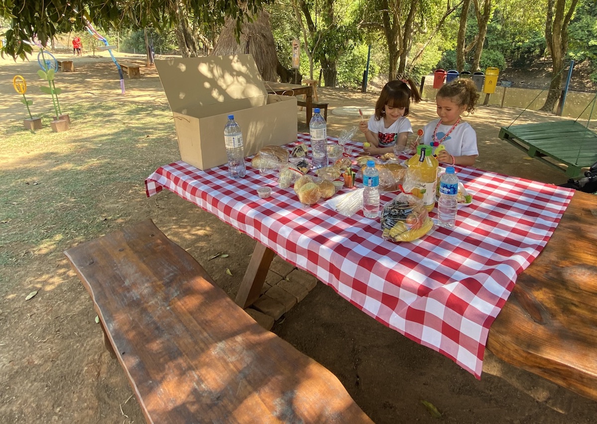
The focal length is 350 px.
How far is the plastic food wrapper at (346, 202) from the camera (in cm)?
165.3
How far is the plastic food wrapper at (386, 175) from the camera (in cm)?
185.2
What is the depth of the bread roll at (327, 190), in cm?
177.8
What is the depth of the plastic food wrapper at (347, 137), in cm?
265.2
